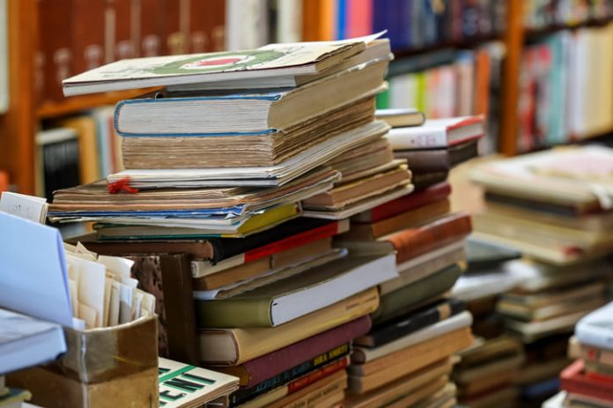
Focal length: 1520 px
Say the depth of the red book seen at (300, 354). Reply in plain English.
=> The camera's distance to the red book seen at (300, 354) comes out to 1.55 metres.
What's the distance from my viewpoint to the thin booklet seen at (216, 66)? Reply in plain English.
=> Seen from the camera, the thin booklet seen at (216, 66) lies at a depth of 1.49 metres.
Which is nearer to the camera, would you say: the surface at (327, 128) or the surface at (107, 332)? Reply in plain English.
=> Looking at the surface at (327, 128) and the surface at (107, 332), the camera sits closer to the surface at (107, 332).
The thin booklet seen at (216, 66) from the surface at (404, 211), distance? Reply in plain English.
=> Measured point to point, the thin booklet seen at (216, 66) and the surface at (404, 211) are 0.35 metres apart.
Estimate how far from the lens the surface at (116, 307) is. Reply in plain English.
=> In this image, the depth of the surface at (116, 307) is roughly 1.32 metres.
